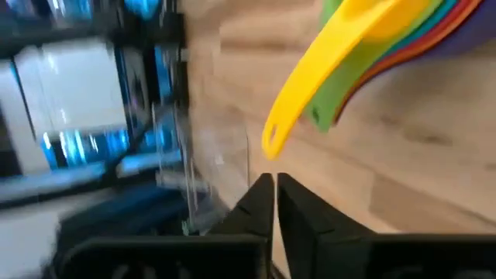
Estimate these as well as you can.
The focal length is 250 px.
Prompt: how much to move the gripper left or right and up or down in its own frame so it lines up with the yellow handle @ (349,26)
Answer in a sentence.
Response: The sideways and vertical offset from the gripper's axis to the yellow handle @ (349,26) is 1.2 in to the right and 2.5 in up.

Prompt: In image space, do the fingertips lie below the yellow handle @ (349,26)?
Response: Yes.

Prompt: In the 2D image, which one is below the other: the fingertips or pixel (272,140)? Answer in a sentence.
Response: In the 2D image, the fingertips are below pixel (272,140).

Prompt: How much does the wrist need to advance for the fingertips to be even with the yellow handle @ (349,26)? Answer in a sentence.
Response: Ignoring sideways offset, the yellow handle @ (349,26) is ahead of the fingertips along the gripper's pointing direction by 0.9 in.

